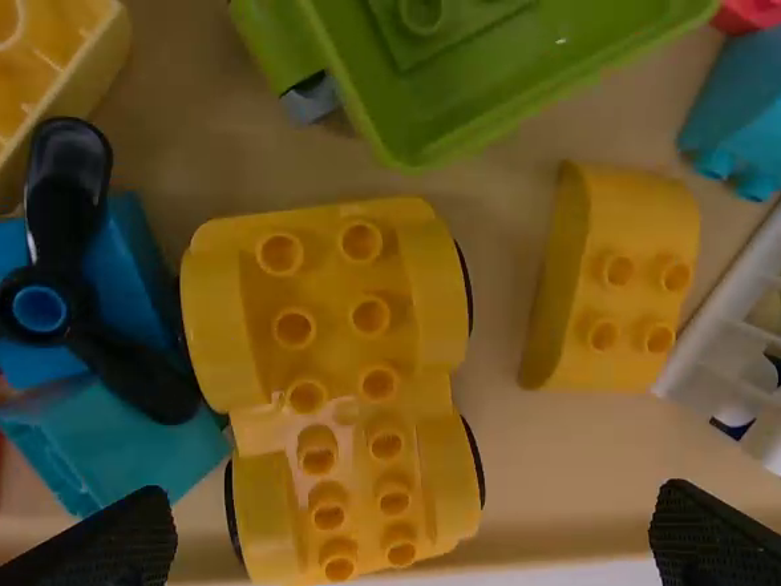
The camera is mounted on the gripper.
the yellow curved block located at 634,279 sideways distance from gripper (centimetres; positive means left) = -5.4
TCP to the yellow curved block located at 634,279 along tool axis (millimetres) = 50
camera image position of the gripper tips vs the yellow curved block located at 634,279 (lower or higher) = lower
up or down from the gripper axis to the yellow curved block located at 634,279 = up
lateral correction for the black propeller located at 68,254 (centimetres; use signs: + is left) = 6.5
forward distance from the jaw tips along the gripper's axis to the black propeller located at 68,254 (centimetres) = 2.2
